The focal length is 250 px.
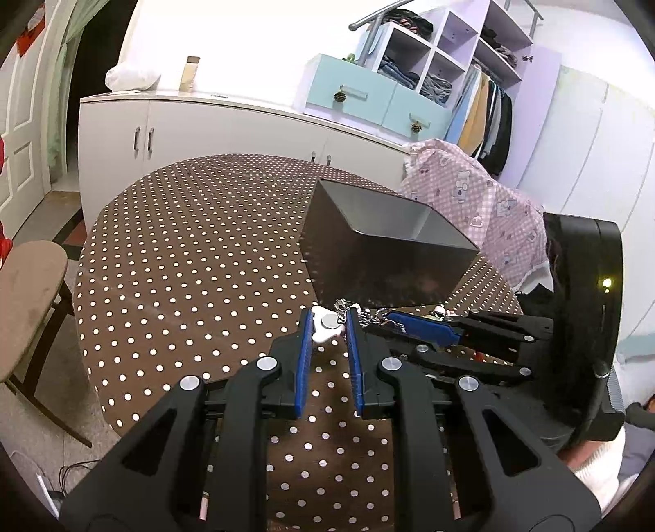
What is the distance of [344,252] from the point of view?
6.30 inches

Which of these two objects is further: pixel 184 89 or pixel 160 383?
pixel 184 89

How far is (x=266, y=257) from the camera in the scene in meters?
0.21

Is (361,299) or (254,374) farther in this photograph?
(361,299)

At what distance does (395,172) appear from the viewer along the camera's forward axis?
3.660 feet

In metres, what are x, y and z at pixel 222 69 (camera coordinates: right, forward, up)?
(-0.564, 0.994, 0.974)

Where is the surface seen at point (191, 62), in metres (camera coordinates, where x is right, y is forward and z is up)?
(-0.670, 0.830, 0.931)

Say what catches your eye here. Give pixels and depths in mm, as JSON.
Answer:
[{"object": "small white charm", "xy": [327, 324], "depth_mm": 116}]

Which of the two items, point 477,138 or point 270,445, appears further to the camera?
point 477,138

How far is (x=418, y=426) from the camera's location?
0.05m

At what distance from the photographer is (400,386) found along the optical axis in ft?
0.21

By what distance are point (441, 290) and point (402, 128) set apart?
110.2cm

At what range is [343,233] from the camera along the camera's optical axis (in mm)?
162

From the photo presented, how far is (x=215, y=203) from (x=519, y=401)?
0.30 metres

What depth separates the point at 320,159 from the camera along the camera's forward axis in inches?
39.36

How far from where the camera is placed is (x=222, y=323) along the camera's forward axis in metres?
0.14

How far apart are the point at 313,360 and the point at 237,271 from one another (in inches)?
3.58

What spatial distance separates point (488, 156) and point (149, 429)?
63.20 inches
